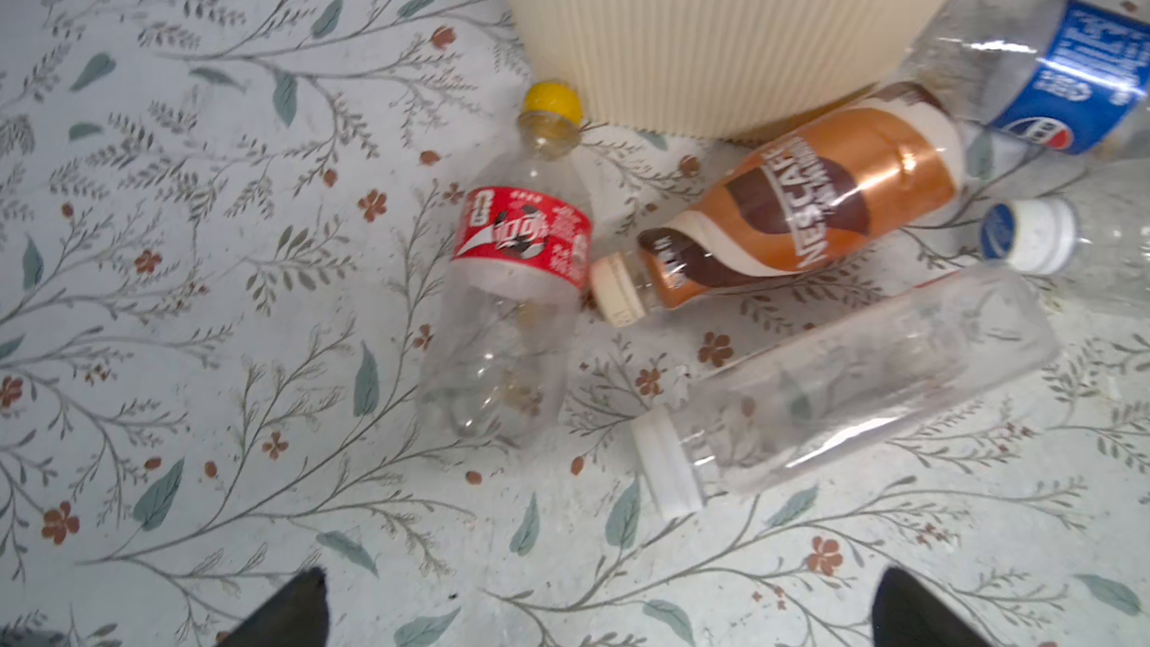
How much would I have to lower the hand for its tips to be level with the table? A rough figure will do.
0.16 meters

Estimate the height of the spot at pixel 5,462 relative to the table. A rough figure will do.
0.00 meters

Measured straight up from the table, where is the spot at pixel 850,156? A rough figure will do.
0.06 meters

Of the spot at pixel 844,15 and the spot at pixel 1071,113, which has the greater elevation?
The spot at pixel 844,15

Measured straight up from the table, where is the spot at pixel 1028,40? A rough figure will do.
0.06 meters

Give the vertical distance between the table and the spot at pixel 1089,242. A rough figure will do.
0.05 meters

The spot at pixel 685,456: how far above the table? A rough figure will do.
0.05 meters

